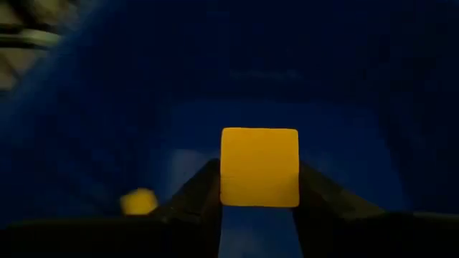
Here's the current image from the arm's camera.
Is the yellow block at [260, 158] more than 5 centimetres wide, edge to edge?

nope

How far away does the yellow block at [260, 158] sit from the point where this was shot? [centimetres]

About 9.1 centimetres from the camera.

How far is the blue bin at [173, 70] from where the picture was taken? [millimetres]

About 395 millimetres.

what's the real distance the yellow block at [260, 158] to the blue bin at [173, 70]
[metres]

About 0.343 metres.

